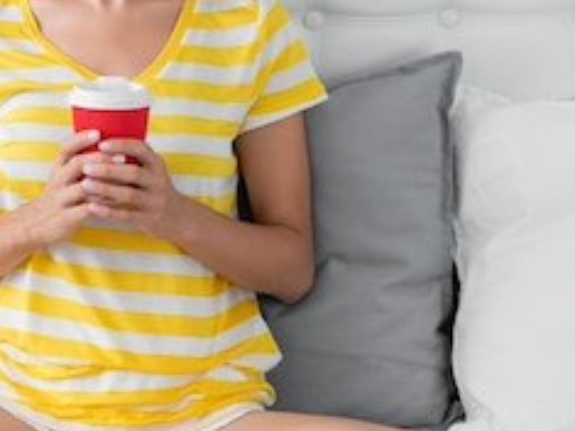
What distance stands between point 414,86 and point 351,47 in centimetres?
14

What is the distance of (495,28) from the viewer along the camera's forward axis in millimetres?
2165

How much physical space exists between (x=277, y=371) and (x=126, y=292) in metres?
0.27

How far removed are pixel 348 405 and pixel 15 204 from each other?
1.68 ft

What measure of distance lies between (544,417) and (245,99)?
0.54 m

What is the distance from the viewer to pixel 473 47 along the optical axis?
7.10 ft

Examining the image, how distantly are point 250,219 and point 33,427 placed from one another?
433 millimetres

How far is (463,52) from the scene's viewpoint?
217 cm

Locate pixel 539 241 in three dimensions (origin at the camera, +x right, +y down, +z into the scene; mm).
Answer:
(326, 32, 1992)

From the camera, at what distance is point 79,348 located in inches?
70.9

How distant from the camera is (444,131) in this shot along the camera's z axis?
2.05m

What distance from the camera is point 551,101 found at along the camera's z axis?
83.4 inches

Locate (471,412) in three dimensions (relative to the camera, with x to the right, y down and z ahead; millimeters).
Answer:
(236, 255, 1991)

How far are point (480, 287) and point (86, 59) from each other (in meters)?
0.60

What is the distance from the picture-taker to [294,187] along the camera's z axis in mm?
1943

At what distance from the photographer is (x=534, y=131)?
2048 mm

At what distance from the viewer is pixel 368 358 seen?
1.99 m

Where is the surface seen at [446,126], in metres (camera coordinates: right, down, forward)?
(0.21, -0.12, 2.06)
